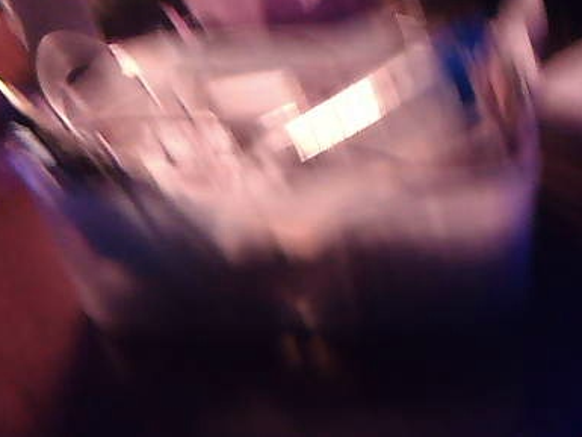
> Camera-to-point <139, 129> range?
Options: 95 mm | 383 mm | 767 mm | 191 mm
383 mm
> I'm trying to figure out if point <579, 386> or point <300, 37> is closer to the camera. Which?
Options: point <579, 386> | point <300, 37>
point <579, 386>
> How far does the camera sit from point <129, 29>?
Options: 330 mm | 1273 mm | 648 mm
648 mm
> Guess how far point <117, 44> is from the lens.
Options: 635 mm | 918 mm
635 mm
